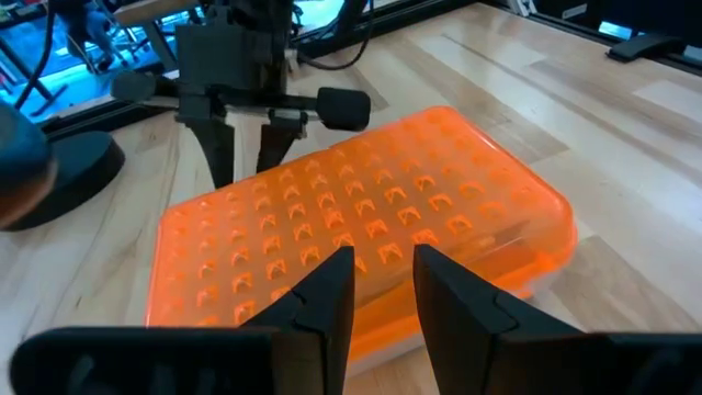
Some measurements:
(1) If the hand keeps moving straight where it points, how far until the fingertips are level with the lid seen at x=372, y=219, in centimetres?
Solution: The lid seen at x=372, y=219: 6.2 centimetres.
